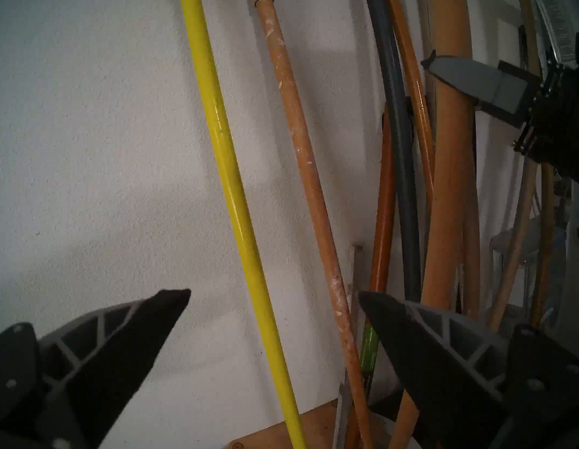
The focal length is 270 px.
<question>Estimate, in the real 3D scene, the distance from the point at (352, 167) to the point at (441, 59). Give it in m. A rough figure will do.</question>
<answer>0.30</answer>
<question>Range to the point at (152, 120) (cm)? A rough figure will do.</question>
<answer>34</answer>
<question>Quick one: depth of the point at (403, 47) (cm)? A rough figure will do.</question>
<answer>39</answer>
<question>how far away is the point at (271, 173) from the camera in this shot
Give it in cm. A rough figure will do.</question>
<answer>43</answer>
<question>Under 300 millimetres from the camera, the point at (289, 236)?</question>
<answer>no</answer>
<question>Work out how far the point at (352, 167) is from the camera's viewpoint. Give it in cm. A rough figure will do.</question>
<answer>49</answer>
